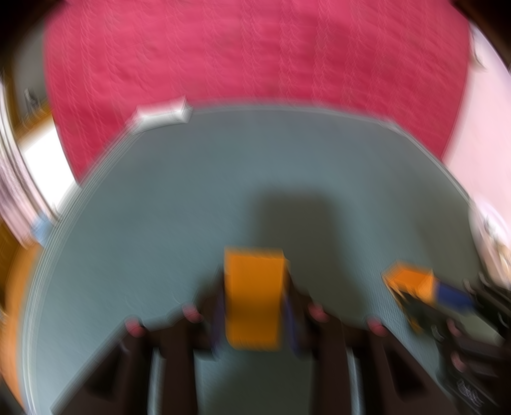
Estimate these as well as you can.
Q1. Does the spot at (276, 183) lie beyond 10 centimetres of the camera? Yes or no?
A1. yes

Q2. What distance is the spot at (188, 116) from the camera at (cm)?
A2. approx. 37.7 centimetres

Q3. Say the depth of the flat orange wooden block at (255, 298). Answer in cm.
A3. approx. 9.7 centimetres

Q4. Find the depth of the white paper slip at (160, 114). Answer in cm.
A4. approx. 38.4 centimetres

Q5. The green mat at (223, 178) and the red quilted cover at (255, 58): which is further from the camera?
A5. the red quilted cover

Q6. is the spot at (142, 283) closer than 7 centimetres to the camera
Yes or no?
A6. no

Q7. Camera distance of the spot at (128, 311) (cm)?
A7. approx. 11.8 centimetres

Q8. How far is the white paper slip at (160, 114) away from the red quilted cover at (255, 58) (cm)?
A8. approx. 28.8 centimetres

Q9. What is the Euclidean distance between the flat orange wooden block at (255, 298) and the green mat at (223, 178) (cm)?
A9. approx. 15.8 centimetres

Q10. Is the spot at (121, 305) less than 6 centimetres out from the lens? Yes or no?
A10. no

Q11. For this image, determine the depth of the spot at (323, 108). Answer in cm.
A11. approx. 43.6 centimetres

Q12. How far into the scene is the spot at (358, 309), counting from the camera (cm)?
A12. approx. 12.5 centimetres

